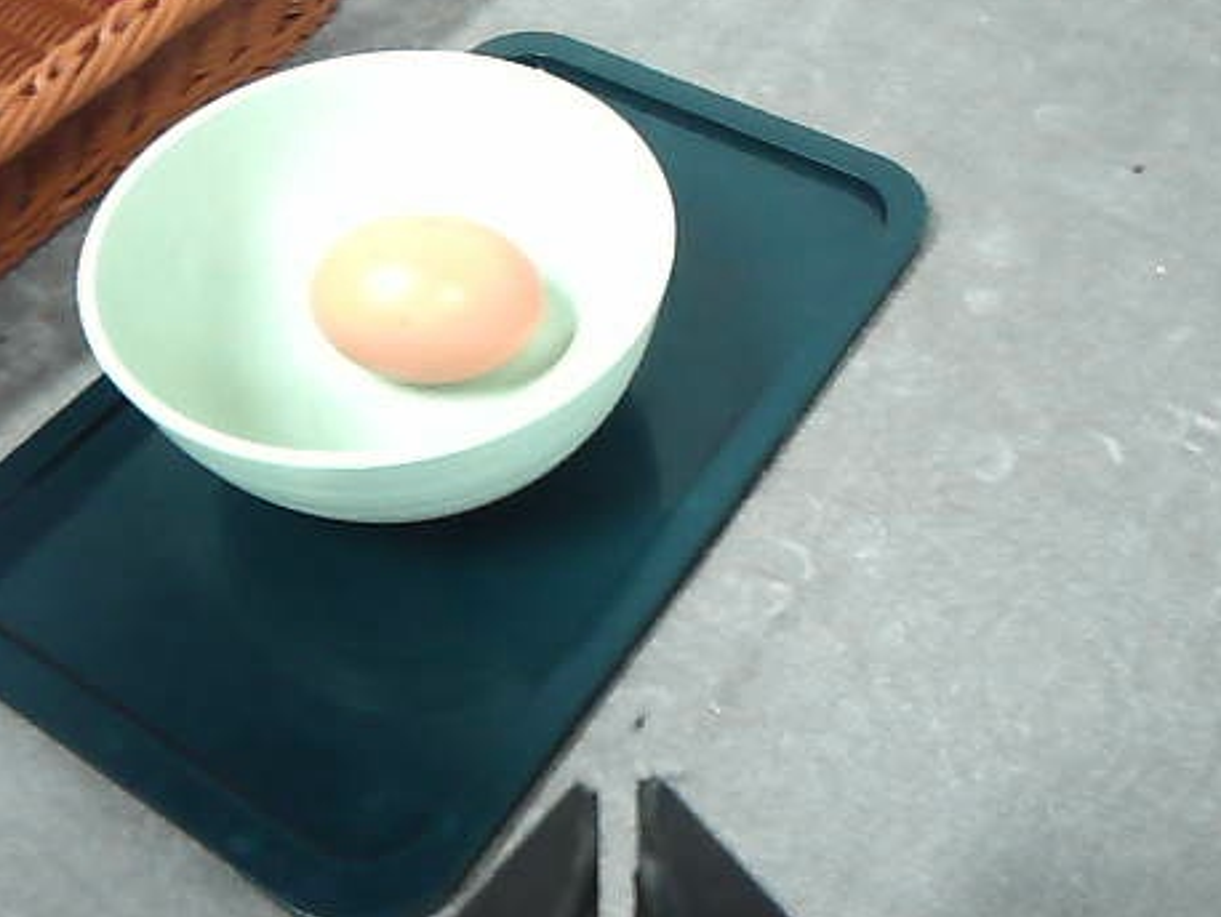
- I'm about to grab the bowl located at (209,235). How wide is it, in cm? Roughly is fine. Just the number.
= 12
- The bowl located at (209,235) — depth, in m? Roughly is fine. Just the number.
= 0.29
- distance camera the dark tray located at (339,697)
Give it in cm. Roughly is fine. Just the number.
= 27
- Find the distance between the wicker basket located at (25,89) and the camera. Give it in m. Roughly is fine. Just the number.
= 0.30
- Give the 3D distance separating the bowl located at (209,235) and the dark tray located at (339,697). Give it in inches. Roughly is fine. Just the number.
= 5
